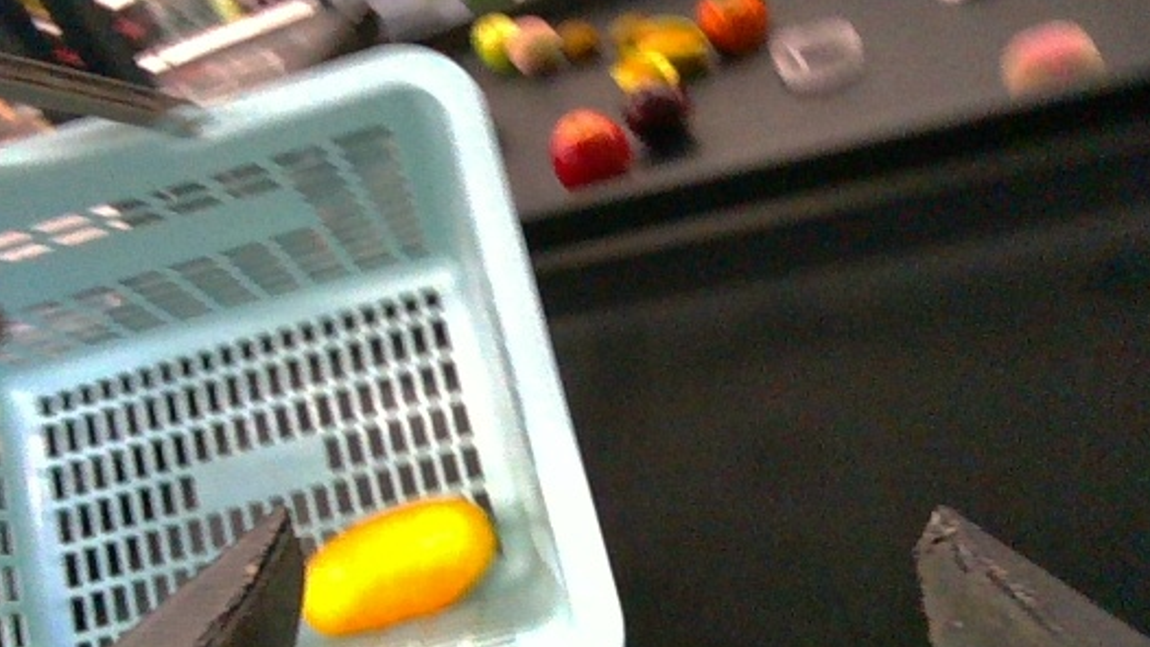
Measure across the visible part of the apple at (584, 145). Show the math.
Physical size ≈ 8.4 cm
Edges: (552, 155), (623, 135)
Size in the image = √((623 − 552)² + (155 − 135)²) = 74 px
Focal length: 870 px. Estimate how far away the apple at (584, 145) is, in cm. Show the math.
Depth = focal length × physical size / size in the image = 870 × 8.4 / 74 = 98.8 cm
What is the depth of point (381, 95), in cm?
39.2
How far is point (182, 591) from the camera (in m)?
0.081
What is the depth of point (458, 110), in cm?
37.8
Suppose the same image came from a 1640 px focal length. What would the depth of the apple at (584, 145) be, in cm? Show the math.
Depth = focal length × physical size / size in the image = 1640 × 8.4 / 74 = 186.2 cm
